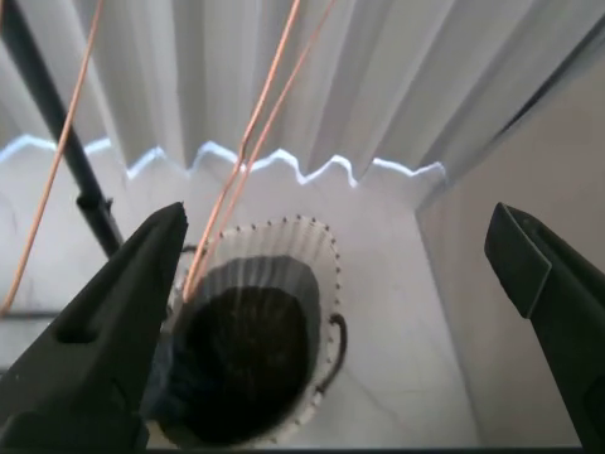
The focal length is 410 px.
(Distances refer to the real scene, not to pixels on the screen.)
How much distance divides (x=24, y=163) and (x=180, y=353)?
945 millimetres

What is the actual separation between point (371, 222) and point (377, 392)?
54.2 cm

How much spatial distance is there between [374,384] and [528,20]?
103.3 cm

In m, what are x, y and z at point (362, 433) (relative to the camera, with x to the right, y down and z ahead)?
(0.162, 0.558, 1.087)

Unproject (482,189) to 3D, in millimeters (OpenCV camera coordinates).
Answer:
(523, -108, 1172)

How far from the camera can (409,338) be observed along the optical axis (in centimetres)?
122.6

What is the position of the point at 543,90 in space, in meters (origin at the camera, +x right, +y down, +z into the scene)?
(0.689, -0.391, 1.138)

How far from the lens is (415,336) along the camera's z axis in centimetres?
123.4

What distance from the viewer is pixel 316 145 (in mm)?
1315

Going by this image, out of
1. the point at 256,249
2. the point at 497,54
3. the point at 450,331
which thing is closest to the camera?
the point at 256,249

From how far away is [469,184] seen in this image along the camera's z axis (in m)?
1.23

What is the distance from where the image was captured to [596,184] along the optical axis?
0.85 m

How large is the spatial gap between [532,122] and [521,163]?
4.08 inches

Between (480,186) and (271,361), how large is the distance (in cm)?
78.0

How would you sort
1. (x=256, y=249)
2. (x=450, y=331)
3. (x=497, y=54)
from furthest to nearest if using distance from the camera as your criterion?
(x=450, y=331) > (x=497, y=54) > (x=256, y=249)

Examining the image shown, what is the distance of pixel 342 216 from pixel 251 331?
491 millimetres

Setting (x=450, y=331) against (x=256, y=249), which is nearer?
(x=256, y=249)

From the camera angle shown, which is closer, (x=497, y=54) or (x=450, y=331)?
(x=497, y=54)

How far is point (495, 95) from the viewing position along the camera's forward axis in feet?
3.98

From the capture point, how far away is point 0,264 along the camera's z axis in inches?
43.77

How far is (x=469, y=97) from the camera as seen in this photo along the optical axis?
1209mm

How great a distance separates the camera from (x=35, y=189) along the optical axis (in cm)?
122.3

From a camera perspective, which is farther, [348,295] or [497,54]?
[348,295]
